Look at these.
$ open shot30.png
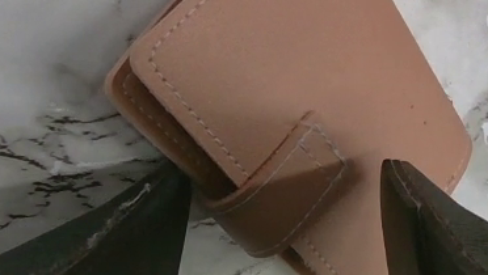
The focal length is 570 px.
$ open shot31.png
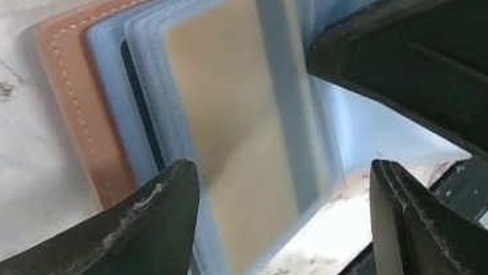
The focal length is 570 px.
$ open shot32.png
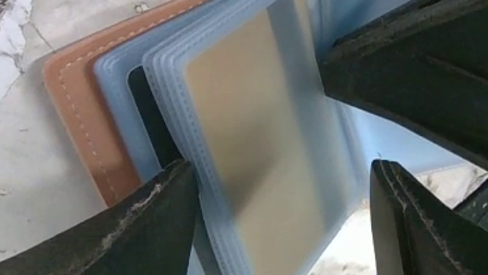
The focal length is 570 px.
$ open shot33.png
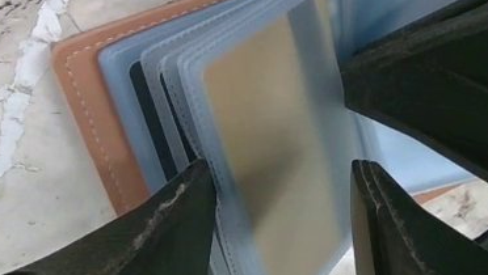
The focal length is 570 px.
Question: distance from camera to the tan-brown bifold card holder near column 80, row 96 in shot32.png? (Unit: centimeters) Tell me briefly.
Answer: Around 15.5 cm.

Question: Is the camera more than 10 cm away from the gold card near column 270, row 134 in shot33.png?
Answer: Yes

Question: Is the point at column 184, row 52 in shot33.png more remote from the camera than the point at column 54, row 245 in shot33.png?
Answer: No

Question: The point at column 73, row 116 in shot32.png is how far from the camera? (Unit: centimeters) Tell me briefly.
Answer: About 15.7 cm from the camera.

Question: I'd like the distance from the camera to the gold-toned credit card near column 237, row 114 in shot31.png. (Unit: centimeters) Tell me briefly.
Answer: Looks like 17.7 cm.

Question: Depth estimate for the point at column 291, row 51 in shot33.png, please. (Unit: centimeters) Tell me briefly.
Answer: 16.4 cm or so.

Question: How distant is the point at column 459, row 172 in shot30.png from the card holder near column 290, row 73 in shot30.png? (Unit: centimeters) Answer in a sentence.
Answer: The distance is about 8.0 cm.

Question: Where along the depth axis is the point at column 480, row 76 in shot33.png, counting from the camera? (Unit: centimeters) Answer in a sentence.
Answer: It's about 14.4 cm away.

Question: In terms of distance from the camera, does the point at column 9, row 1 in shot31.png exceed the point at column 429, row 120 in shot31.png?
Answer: No

